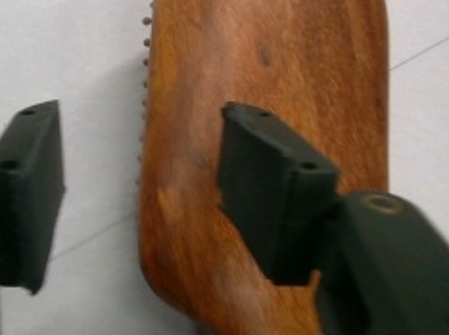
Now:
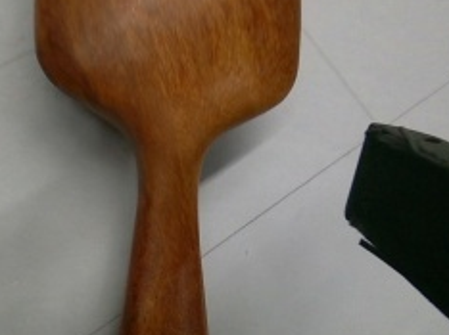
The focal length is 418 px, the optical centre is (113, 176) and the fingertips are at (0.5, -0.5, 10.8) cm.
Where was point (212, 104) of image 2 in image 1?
[306, 327]
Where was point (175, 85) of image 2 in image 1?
[272, 311]
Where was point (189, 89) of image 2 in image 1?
[285, 314]
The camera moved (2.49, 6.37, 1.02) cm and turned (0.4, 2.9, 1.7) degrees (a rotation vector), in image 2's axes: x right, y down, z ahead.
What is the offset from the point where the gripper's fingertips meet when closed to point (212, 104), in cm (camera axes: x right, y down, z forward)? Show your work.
Same point in image 1: (306, 327)
Lens distortion: small
Without the rotation = (306, 327) rotated by (-0.4, -2.9, -1.7) degrees = (286, 322)
Disparity in y = 322 - 104 = 218 px
Pixels from centre = 322 - 176 = 146 px
Depth = (focal length * move down - pixels from centre * move ahead) / disparity = (418 * 6.37 - 146 * 1.02) / 218 = (2662.66 - 148.92) / 218 = 2513.74 / 218 = 11.5 cm
Right of the camera = (x - centre x) * depth / focal length = (212 - 113) * 11.5 / 418 = 2.7 cm
Down from the camera = (y - centre y) * depth / focal length = (104 - 176) * 11.5 / 418 = -2.0 cm
Offset = (right, down, depth) - fingertips = (2.7, -2.0, 11.5) - (0.5, -0.5, 10.8) = (2.2, -1.5, 0.7) cm
Would the fingertips close on that exact spot? maybe
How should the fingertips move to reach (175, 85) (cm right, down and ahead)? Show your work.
Same point in image 1: (272, 311)
Lens distortion: small
Without the rotation = (272, 311) rotated by (-0.4, -2.9, -1.7) degrees = (252, 307)
Disparity in y = 307 - 85 = 222 px
Pixels from centre = 307 - 176 = 131 px
Depth = (focal length * move down - pixels from centre * move ahead) / disparity = (418 * 6.37 - 131 * 1.02) / 222 = (2662.66 - 133.62) / 222 = 2529.04 / 222 = 11.4 cm
Right of the camera = (x - centre x) * depth / focal length = (175 - 113) * 11.4 / 418 = 1.7 cm
Down from the camera = (y - centre y) * depth / focal length = (85 - 176) * 11.4 / 418 = -2.5 cm
Offset = (right, down, depth) - fingertips = (1.7, -2.5, 11.4) - (0.5, -0.5, 10.8) = (1.2, -2.0, 0.6) cm
Would the fingertips close on that exact spot? maybe
